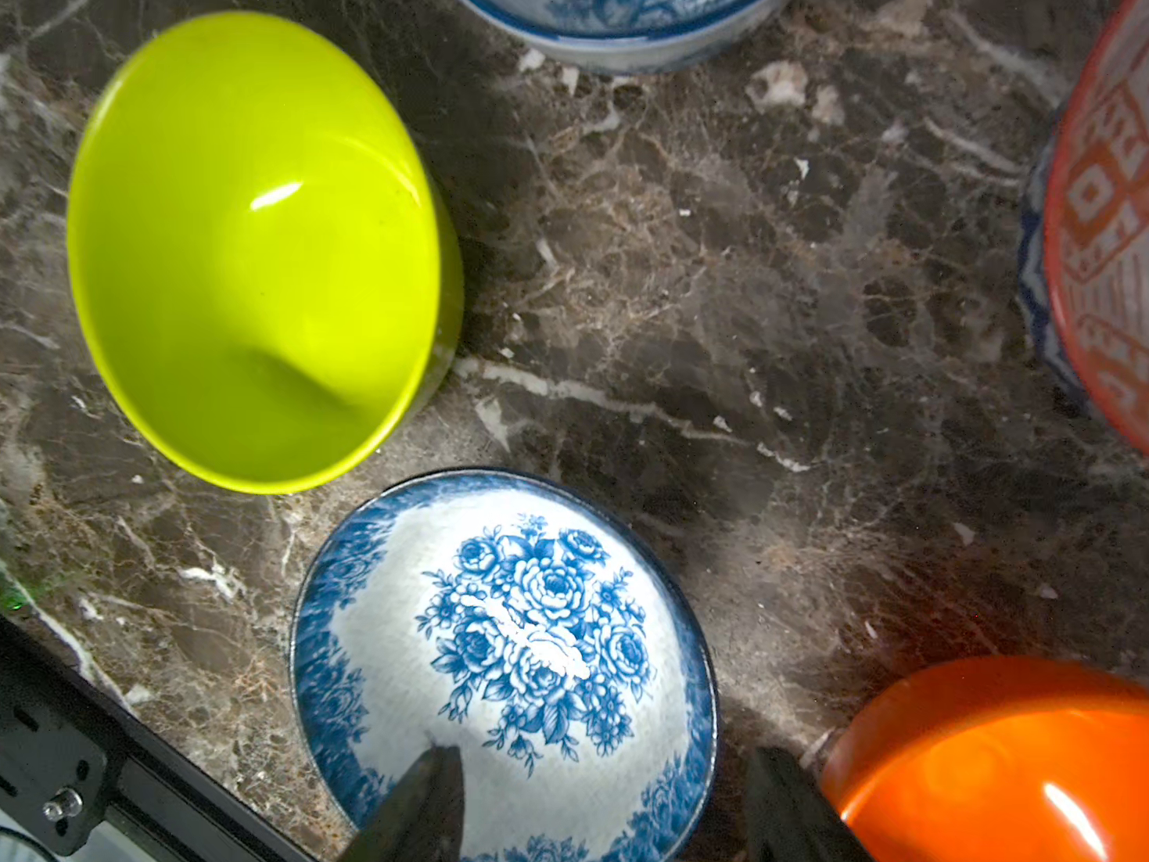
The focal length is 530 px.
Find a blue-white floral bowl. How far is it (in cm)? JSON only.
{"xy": [497, 628], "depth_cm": 18.2}
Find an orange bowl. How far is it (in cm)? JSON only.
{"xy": [1035, 791], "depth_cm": 15.9}
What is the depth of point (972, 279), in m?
0.152
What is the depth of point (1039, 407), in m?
0.154
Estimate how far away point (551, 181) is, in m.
0.170
